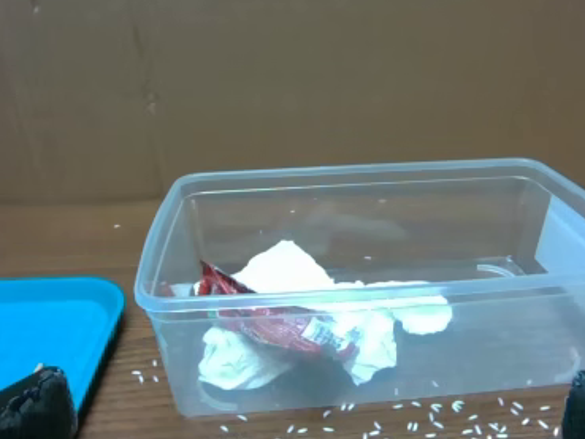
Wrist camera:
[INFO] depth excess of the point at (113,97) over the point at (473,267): 110 mm
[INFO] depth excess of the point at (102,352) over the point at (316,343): 67 mm
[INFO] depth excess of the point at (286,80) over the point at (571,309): 275 mm
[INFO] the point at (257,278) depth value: 433 mm
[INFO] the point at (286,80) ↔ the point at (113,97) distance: 197 mm
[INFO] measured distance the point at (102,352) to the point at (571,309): 313 mm
